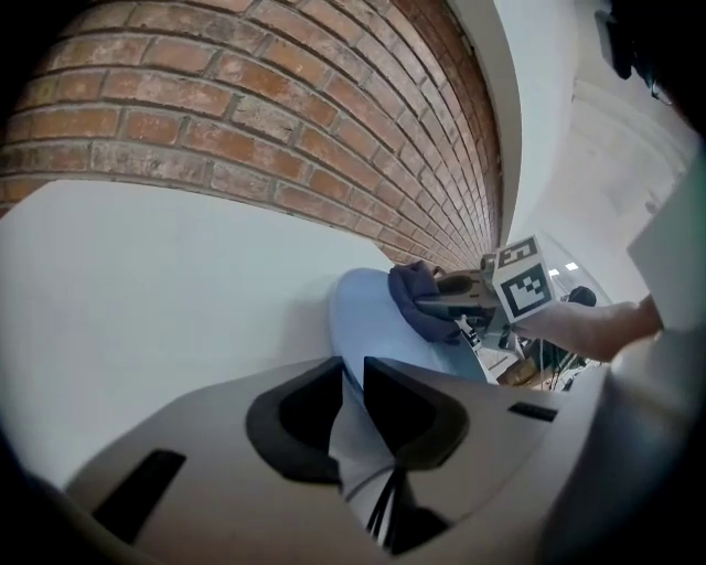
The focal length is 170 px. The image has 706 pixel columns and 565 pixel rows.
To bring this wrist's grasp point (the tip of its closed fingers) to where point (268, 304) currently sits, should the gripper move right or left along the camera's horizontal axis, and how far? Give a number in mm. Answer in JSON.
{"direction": "left", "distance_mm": 94}

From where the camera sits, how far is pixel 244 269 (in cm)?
16.8

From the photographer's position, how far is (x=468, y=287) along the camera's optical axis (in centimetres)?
21.5

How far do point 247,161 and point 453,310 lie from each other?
0.414 meters

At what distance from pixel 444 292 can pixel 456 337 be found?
0.232 feet

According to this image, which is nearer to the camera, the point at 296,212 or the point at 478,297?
the point at 478,297

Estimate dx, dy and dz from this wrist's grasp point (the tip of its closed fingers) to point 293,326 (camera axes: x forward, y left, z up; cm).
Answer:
(4.5, 6.6, 0.7)

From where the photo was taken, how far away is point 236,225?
0.217m

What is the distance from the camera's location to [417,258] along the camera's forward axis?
0.838m

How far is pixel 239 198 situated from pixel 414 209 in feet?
1.736

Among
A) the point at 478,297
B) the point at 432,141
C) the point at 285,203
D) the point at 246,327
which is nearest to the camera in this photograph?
the point at 246,327

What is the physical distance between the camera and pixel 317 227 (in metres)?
0.382

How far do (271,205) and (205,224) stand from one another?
0.160 m

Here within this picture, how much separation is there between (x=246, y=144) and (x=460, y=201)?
84.7cm

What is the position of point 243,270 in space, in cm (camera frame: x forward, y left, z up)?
(16.6, 12.3, 0.9)

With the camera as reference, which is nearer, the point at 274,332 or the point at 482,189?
the point at 274,332

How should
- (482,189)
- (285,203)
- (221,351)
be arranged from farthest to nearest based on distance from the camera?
(482,189) > (285,203) > (221,351)

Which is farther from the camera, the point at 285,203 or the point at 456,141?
the point at 456,141

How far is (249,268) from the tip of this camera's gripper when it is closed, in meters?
0.158

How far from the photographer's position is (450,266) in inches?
50.17

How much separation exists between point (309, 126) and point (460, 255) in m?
1.387

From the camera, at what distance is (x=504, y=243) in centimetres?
165.8

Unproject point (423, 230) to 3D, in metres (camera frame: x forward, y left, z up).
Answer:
(0.675, -0.301, 0.213)

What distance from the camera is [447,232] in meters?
0.813

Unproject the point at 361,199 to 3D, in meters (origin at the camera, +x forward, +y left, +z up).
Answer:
(0.417, -0.020, 0.213)

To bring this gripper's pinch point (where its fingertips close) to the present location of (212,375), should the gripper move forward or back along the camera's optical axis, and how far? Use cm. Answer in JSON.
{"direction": "back", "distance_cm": 2.8}

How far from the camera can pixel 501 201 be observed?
92.4 centimetres
